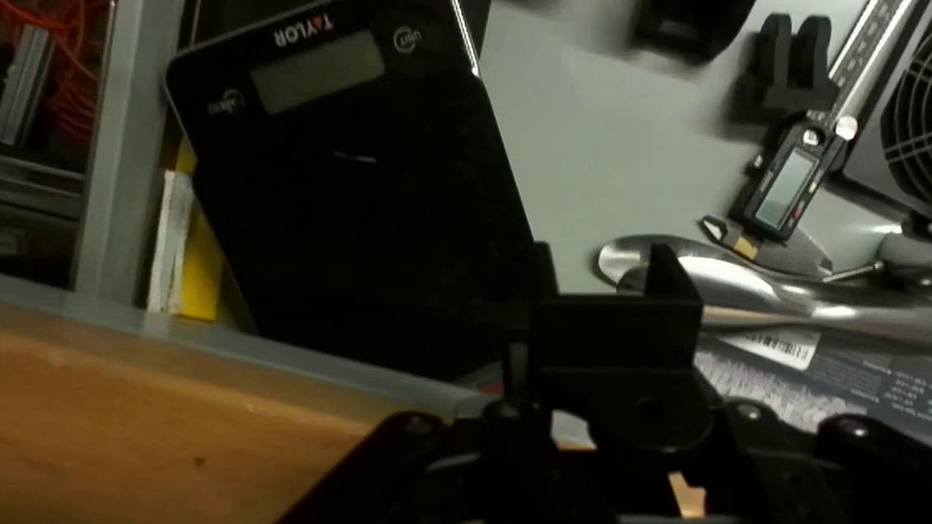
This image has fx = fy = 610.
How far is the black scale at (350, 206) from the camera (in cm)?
30.9
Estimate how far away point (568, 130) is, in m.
0.33
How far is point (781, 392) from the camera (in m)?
0.30
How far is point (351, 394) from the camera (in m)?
0.23
